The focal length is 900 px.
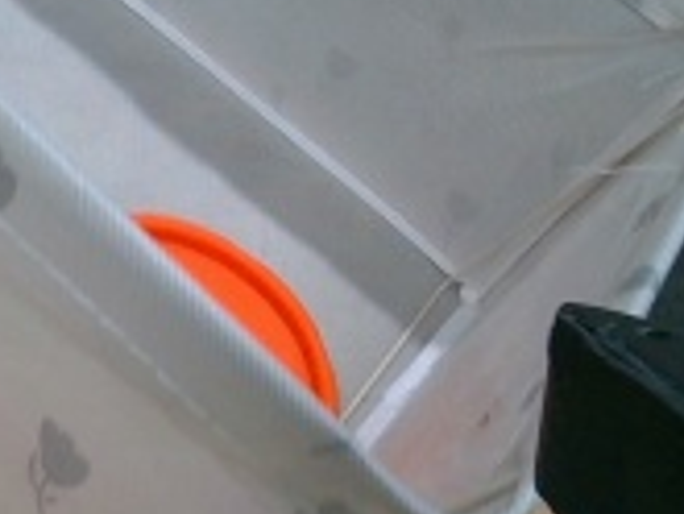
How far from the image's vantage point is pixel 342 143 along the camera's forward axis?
472 mm

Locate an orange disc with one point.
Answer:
(250, 308)

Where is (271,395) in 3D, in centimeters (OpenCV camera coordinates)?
(-1.3, 2.5, 15.9)

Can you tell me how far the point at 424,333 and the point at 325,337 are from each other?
0.174 feet

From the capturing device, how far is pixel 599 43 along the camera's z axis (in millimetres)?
388

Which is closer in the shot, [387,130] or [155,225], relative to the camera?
[155,225]

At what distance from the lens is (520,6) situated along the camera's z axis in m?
0.396

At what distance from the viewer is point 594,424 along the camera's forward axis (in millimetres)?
95

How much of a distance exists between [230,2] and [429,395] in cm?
22.7

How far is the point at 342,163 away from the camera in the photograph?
0.478m

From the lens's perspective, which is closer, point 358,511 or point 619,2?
point 358,511

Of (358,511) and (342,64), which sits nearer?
(358,511)

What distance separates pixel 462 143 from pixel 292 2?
0.351 feet

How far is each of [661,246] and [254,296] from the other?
213 mm

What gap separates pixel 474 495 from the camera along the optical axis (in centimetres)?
19.5

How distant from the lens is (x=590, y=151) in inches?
16.12

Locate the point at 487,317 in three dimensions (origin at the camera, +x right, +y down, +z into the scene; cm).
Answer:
(6.1, 2.7, 41.0)

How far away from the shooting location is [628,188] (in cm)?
33.5
